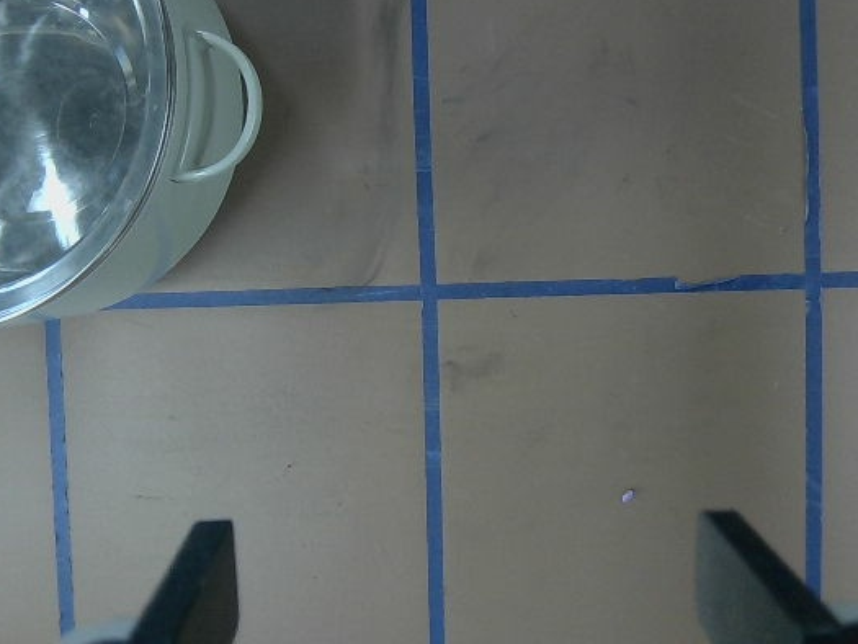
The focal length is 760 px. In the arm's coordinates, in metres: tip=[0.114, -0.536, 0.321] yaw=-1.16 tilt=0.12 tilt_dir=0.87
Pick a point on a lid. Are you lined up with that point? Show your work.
Lid: at (25, 62)
Spot straight below the gripper: (452, 351)
Error right in the image ≈ -0.229 m
Error up in the image ≈ 0.167 m
Image right, in the arm's axes = (cos(yaw), sin(yaw)) = (cos(-1.16), sin(-1.16)) = (0.399, -0.917)
Image up, in the arm's axes = (-sin(yaw), cos(yaw)) = (0.917, 0.399)
Move = error right · image right + error up · image up = -0.229 · (0.399, -0.917) + 0.167 · (0.917, 0.399) = (0.062, 0.277) m
Target = tip + move = (0.114, -0.536) + (0.062, 0.277) = (0.176, -0.259) m
Distance to move = √(0.062² + 0.277²) = 0.284 m
Lined up (within 0.02 m)? 0.284 ≥ 0.02, so no
